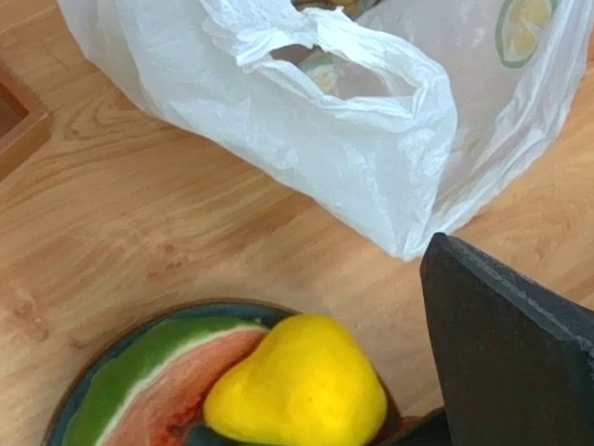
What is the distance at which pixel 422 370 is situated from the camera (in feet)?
1.65

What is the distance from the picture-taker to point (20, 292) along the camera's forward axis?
1.478ft

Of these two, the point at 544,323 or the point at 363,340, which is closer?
the point at 544,323

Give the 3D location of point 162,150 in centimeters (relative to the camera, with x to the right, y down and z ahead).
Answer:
(-8.5, -4.6, 48.6)

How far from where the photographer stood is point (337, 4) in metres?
0.47

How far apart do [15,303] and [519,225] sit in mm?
323

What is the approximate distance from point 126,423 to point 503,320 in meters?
0.32

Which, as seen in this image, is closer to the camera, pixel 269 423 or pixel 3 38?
pixel 269 423

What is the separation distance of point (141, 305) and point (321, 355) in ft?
0.40

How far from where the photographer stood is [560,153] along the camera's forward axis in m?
0.55

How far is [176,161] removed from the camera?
19.21 inches

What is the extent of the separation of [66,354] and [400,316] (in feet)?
0.67

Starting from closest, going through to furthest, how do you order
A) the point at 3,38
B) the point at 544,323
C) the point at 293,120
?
the point at 544,323
the point at 293,120
the point at 3,38

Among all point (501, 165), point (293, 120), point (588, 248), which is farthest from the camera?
point (588, 248)

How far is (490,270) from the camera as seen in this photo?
0.13 metres

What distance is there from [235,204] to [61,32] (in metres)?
0.16

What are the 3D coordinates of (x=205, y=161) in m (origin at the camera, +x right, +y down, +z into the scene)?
(-0.058, -0.039, 0.493)

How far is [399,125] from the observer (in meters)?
0.35

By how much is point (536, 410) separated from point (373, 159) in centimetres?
27.5

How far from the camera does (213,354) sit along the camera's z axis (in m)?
0.41

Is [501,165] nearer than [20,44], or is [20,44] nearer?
[501,165]

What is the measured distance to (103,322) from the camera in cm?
46.0

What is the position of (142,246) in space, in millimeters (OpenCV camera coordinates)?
(-94, 14, 474)
